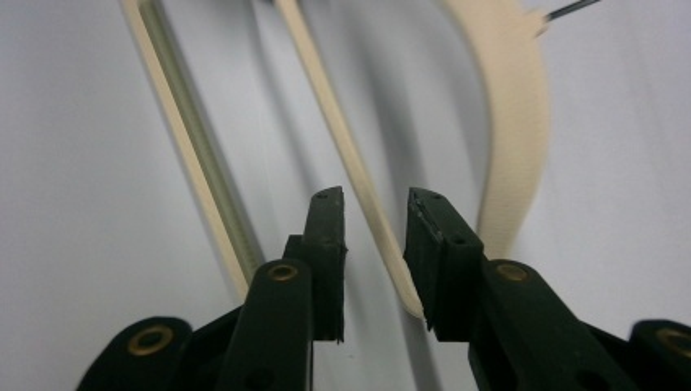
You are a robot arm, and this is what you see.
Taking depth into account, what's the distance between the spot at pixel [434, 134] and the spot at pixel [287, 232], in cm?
7.7 cm
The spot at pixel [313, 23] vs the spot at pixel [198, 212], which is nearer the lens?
the spot at pixel [198, 212]
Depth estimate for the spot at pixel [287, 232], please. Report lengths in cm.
13.8 cm
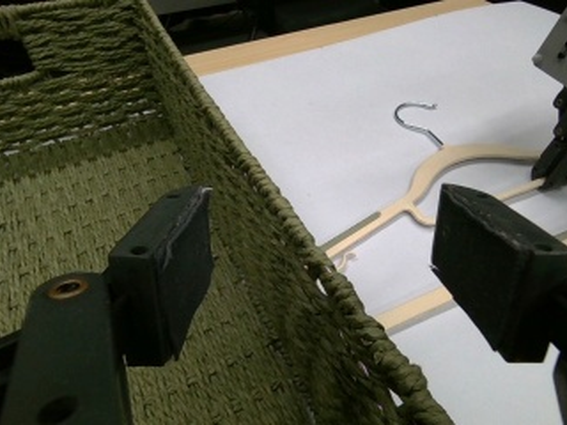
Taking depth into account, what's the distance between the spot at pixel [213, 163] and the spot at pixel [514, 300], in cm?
17.5 cm
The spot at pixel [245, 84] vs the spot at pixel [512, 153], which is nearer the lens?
the spot at pixel [512, 153]
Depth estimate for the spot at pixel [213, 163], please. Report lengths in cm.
22.0 cm
